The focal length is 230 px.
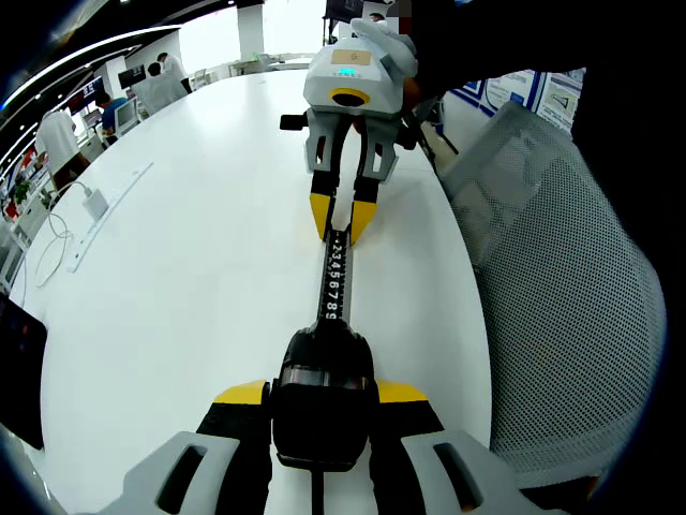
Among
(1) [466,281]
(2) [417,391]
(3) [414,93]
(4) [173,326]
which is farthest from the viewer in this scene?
(1) [466,281]

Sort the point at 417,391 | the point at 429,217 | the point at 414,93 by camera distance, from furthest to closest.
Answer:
the point at 429,217 → the point at 414,93 → the point at 417,391

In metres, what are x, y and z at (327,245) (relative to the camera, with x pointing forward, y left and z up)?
(0.224, 0.003, 0.026)

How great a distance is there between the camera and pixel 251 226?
0.797 ft

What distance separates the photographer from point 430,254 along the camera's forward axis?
233 millimetres

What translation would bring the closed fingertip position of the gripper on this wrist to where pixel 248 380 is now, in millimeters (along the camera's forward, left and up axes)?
(41, 68, -26)

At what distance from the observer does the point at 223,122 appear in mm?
453

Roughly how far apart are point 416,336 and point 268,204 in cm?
22.0

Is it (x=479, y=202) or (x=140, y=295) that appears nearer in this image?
(x=140, y=295)

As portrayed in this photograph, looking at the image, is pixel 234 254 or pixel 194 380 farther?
pixel 234 254

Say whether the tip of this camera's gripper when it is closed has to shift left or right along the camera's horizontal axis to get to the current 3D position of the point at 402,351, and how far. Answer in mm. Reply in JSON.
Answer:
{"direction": "right", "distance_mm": 57}

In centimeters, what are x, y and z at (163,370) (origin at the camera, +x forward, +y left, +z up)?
(15.0, 14.9, -8.8)

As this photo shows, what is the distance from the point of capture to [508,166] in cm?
21.9

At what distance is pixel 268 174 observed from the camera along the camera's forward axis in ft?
0.989

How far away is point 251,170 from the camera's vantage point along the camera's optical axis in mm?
309

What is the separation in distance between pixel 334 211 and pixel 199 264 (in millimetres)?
163

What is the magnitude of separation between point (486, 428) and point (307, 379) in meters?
0.186

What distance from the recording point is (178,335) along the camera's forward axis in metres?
0.170

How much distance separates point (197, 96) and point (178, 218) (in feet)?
3.723

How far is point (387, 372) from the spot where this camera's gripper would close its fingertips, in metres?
0.069

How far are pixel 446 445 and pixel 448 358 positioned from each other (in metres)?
0.142

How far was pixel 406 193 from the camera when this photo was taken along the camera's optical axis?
11.45 inches

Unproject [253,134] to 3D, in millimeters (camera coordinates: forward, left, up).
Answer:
(390, 157, 282)

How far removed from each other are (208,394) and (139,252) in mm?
205

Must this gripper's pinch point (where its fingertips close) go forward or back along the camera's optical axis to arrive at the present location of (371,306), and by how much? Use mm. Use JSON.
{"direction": "forward", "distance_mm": 82}

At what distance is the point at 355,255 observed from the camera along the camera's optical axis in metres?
0.227

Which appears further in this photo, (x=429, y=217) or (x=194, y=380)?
(x=429, y=217)
